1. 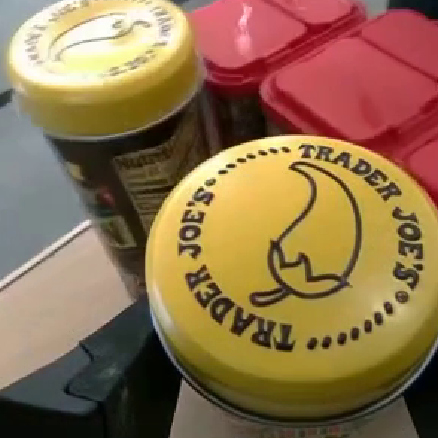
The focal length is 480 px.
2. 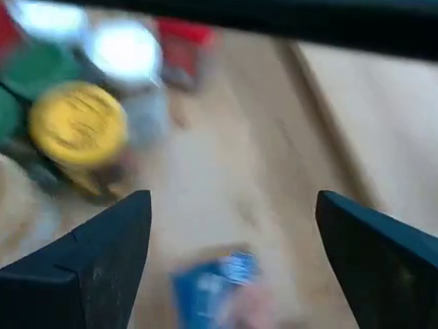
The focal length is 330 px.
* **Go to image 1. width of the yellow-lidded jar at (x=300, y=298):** 5.0 cm
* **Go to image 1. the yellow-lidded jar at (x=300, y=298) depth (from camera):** 7.0 cm
